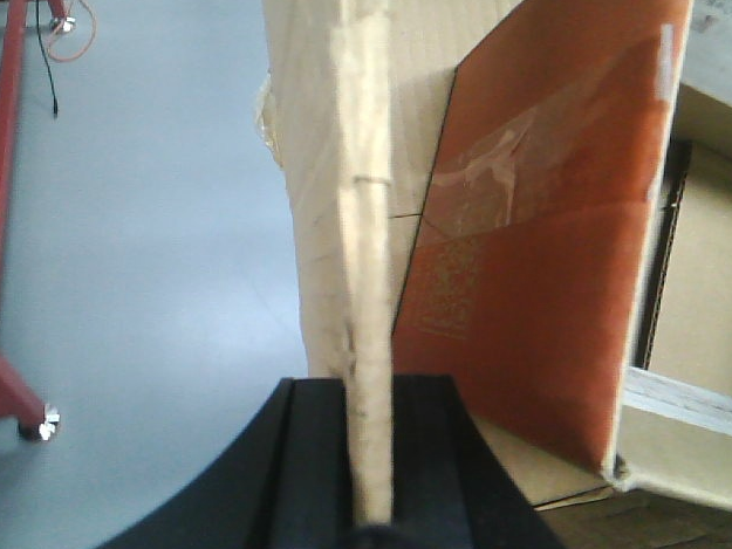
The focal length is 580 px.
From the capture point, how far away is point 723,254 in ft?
1.104

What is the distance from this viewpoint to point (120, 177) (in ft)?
3.514

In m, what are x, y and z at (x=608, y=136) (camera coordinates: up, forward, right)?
(0.049, 0.205, 0.085)

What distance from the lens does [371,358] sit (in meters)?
0.095

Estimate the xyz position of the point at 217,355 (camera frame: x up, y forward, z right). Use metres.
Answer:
(-0.147, 1.060, -0.271)

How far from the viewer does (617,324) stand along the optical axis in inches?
7.28

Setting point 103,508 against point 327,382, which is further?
point 103,508

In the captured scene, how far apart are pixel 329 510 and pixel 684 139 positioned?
1.110 feet

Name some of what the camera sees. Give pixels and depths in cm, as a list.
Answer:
- brown cardboard box (534, 227): 23.2 cm

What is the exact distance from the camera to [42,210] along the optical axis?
106.1cm

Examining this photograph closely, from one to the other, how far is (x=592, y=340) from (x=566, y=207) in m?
0.054

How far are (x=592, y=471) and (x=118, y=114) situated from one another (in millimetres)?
1114

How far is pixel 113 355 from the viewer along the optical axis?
104.5 centimetres

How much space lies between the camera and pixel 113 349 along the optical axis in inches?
41.16

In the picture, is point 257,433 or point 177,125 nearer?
point 257,433

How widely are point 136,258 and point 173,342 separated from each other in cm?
17.0

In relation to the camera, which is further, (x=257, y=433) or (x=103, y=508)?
(x=103, y=508)

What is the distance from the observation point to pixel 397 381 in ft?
0.351
